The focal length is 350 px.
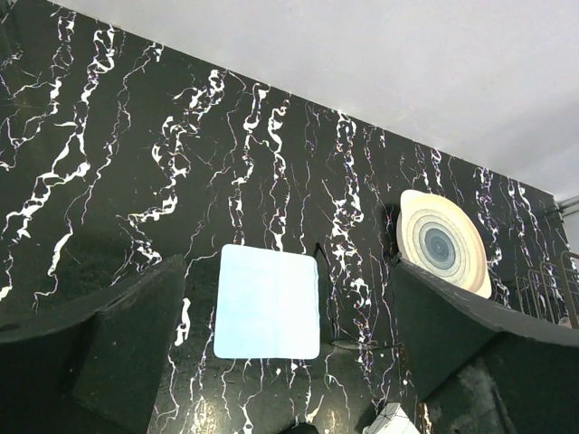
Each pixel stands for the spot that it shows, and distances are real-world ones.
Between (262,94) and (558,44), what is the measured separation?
0.44 m

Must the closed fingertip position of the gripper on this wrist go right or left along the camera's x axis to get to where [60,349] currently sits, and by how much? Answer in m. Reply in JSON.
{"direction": "left", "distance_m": 0.044}

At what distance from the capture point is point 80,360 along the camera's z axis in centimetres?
7.6

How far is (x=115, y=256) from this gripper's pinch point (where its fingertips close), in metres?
0.31

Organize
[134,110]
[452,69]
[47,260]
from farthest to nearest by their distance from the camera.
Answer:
[452,69]
[134,110]
[47,260]

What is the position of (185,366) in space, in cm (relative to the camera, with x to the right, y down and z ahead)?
(-11.4, 15.8, 37.9)

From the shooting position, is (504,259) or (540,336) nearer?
(540,336)

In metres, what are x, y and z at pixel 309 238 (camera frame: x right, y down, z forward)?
(0.027, 0.026, 0.509)

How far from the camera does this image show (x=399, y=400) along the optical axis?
46.9 centimetres

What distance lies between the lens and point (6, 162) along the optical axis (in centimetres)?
38.3

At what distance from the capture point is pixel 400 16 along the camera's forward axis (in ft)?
1.57

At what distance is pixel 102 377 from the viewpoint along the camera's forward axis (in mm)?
85

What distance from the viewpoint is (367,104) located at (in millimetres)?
626

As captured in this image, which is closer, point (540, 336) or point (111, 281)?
point (540, 336)

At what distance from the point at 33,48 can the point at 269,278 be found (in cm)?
42.2

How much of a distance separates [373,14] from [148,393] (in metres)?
0.52

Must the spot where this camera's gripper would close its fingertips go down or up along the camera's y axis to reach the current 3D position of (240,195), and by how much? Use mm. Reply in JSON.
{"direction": "up", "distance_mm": 53}

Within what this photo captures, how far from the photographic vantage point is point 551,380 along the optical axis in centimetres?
5.9

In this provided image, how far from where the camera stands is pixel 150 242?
414 millimetres

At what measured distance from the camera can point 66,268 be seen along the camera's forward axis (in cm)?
36.8

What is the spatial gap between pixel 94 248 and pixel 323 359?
0.30 m

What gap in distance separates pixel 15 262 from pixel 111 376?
34.9 cm

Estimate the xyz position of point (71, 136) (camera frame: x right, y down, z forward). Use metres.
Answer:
(-0.266, -0.101, 0.424)

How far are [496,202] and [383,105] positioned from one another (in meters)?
0.34

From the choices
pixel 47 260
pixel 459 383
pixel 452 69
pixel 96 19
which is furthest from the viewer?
pixel 452 69

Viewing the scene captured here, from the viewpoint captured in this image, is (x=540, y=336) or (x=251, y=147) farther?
(x=251, y=147)

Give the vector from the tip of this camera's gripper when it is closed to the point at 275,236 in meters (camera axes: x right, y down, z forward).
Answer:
(-0.019, 0.003, 0.338)
